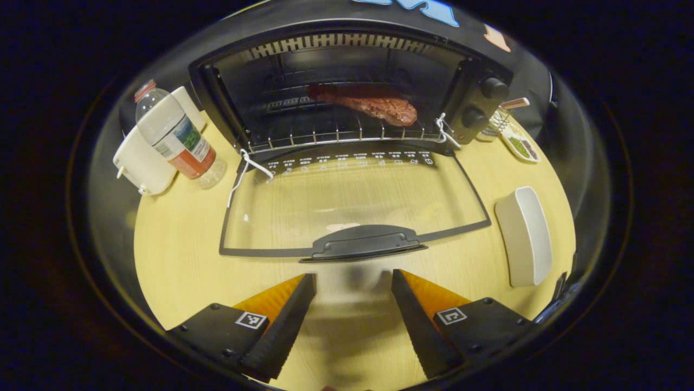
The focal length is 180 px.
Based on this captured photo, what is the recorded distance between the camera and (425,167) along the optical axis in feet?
0.70

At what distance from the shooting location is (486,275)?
0.14 meters

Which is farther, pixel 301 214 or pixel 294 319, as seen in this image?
pixel 301 214

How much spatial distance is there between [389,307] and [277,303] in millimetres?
105

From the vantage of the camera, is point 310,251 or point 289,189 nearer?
point 310,251

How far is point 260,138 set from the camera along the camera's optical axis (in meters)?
0.18

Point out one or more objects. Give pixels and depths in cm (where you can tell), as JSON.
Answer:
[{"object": "white rectangular dish", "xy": [523, 233]}, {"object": "white toaster", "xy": [138, 163]}, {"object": "black electric oven", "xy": [477, 102], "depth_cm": 13.7}, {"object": "clear bottle", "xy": [173, 132]}, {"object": "wooden table", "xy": [179, 260]}]

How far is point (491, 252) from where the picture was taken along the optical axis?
152 mm

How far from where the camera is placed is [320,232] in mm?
170

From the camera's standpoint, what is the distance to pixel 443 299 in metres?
0.08

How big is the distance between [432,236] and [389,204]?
6.1 cm

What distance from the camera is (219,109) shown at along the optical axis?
0.12m

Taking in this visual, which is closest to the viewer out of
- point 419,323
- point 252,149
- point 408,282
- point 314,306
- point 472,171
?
point 419,323

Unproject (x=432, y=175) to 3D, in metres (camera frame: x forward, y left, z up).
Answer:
(0.208, -0.111, 0.037)

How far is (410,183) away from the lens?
0.658 ft

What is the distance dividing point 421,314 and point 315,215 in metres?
0.14

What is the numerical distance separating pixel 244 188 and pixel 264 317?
191mm

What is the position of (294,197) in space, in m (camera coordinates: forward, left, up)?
(0.193, 0.063, 0.003)
